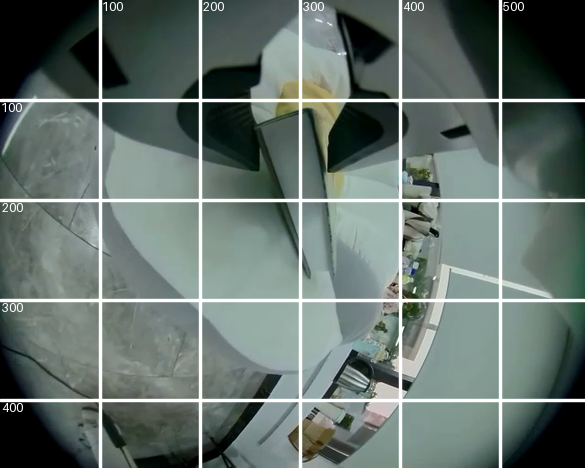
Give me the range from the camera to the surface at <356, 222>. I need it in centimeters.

43 cm.

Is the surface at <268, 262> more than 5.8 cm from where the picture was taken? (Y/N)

Y.

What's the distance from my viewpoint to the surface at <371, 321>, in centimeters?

27 cm.

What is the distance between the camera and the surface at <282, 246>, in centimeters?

14 cm.

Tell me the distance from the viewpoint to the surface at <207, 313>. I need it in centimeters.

9 cm.

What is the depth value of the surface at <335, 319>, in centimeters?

21 cm.

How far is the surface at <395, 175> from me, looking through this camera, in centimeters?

49 cm.

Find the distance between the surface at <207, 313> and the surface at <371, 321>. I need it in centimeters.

35 cm.

